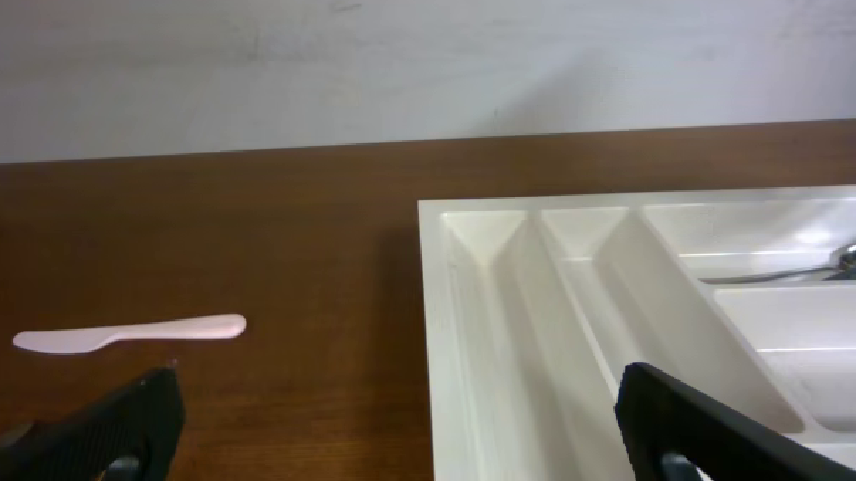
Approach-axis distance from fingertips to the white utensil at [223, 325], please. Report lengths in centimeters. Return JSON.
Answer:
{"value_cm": 20.2}
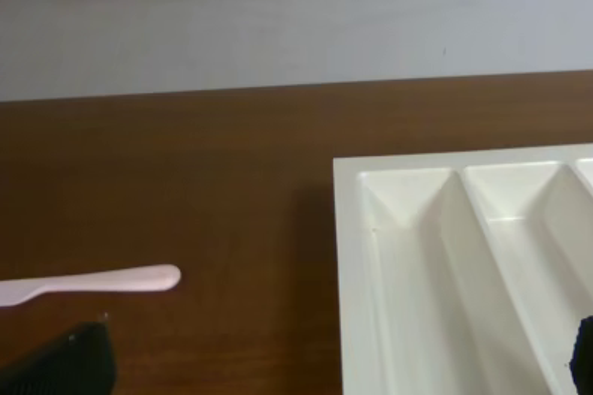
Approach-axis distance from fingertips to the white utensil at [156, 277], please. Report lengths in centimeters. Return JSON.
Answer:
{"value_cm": 20.3}
